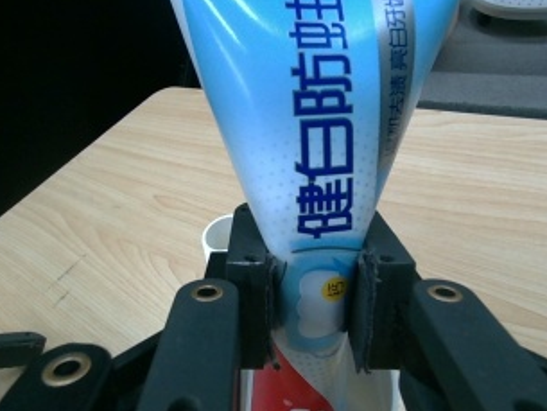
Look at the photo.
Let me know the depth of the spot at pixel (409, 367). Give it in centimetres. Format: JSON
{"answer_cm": 7.4}
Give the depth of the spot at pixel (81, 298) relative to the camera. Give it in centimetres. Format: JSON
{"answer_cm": 29.6}
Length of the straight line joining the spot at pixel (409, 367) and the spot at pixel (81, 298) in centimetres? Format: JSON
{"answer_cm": 28.4}
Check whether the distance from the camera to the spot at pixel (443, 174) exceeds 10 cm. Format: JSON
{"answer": true}
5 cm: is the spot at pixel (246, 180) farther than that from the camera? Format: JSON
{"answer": true}
